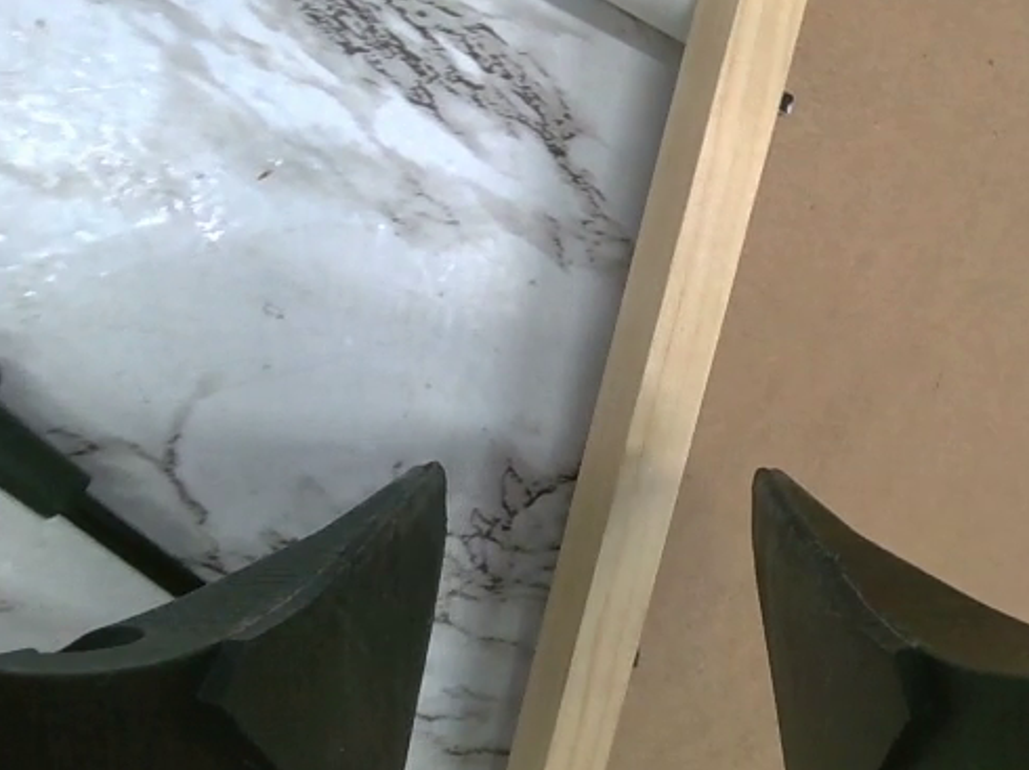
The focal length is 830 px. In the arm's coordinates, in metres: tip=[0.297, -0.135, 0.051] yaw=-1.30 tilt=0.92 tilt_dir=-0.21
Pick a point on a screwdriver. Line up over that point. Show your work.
Screwdriver: at (1, 447)
Spot straight below the gripper: (513, 455)
Error right in the picture ≈ -0.089 m
Error up in the picture ≈ 0.011 m
Picture right, in the arm's axes = (cos(yaw), sin(yaw)) = (cos(-1.30), sin(-1.30)) = (0.267, -0.964)
Picture up, in the arm's axes = (-sin(yaw), cos(yaw)) = (0.964, 0.267)
Move = error right × picture right + error up × picture up = -0.089 × (0.267, -0.964) + 0.011 × (0.964, 0.267) = (-0.013, 0.089) m
Target = tip + move = (0.297, -0.135) + (-0.013, 0.089) = (0.284, -0.046) m
Length of the move = √((-0.013)² + 0.089²) = 0.090 m
Lined up before moving (within 0.02 m)? 0.090 ≥ 0.02, so no
